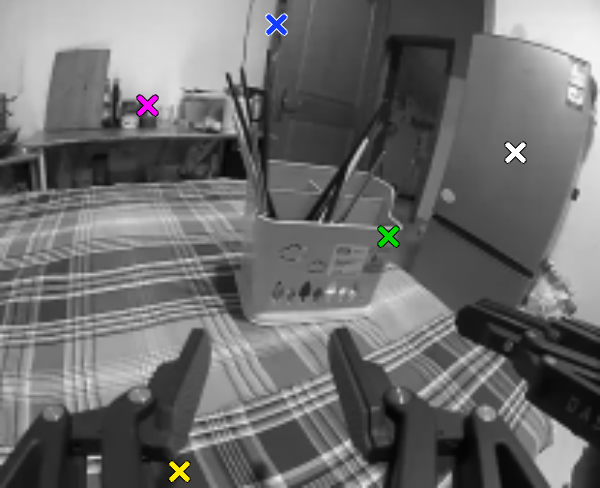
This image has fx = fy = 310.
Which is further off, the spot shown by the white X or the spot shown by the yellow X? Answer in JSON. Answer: {"answer": "spot shown by the white X"}
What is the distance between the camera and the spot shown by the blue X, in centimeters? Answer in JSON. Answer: {"answer_cm": 159.0}
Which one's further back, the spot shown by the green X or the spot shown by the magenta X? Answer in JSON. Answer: {"answer": "spot shown by the magenta X"}
